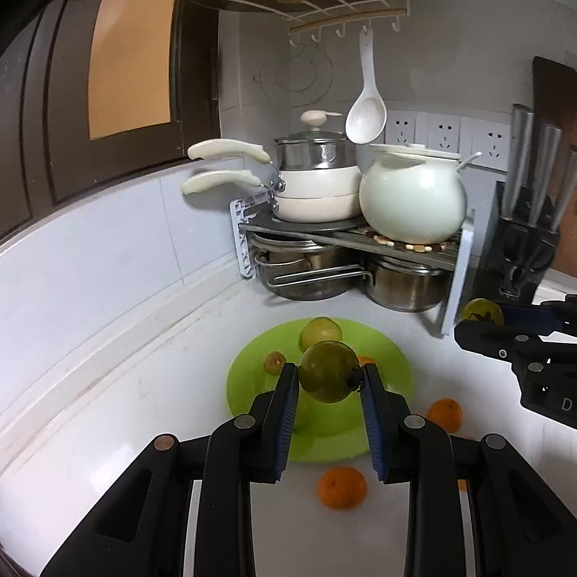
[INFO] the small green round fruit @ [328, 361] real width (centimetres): 2.1
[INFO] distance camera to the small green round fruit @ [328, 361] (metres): 0.114
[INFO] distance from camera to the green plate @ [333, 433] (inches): 10.1
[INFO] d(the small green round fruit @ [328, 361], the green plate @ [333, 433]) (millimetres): 181
